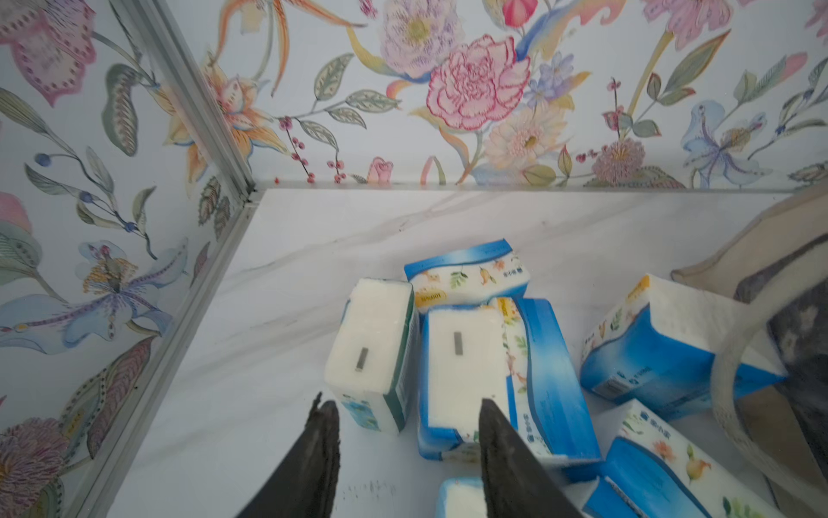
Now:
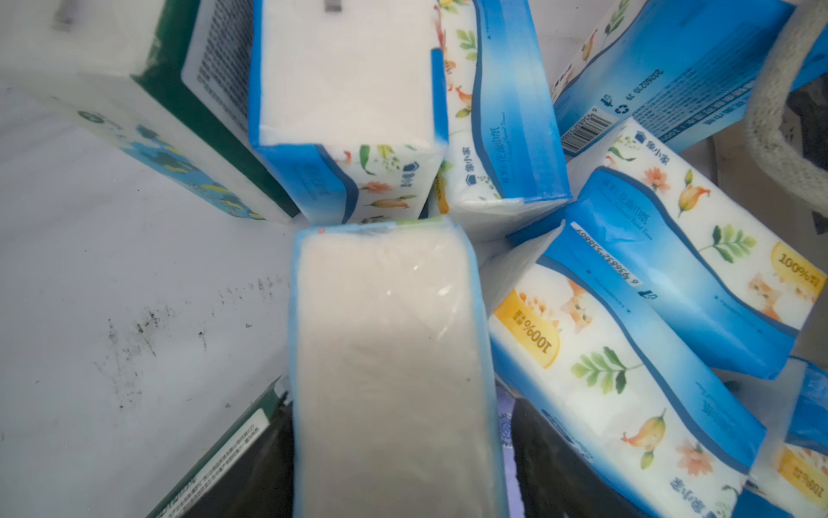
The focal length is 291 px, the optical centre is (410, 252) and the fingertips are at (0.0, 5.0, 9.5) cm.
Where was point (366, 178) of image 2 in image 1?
[472, 442]
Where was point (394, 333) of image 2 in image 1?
out of view
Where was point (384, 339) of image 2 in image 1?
out of view
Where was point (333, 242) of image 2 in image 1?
[462, 490]
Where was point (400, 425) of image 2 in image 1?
out of view
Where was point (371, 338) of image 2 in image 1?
out of view
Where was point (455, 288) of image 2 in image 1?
out of view
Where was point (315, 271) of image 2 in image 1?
[453, 506]
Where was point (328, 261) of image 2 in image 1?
[460, 501]
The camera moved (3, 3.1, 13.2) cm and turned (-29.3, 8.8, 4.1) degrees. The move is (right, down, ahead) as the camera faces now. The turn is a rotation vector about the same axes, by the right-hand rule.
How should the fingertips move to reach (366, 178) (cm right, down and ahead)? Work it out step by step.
Match in image 1: (472, 442)
Lens distortion: small, but non-square pixels can throw off triangulation
Depth ≈ 11.3 cm
Right of the camera ≈ -1.7 cm
Down from the camera ≈ -2.7 cm
Offset = (right, down, depth) − fingertips = (-1.7, -2.7, 11.3) − (0.0, 5.0, 9.5) = (-1.7, -7.7, 1.8) cm
Would the fingertips close on that exact spot? no
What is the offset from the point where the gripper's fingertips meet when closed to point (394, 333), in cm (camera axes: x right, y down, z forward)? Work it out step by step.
Match in image 1: out of view, so can't triangulate
Depth ≈ 7.6 cm
Right of the camera = (x − centre x) × depth / focal length = (394 − 410) × 7.6 / 291 = -0.4 cm
Down from the camera = (y − centre y) × depth / focal length = (333 − 252) × 7.6 / 291 = 2.1 cm
Offset = (right, down, depth) − fingertips = (-0.4, 2.1, 7.6) − (0.0, 5.0, 9.5) = (-0.4, -2.9, -1.9) cm
Would the fingertips close on that exact spot? no
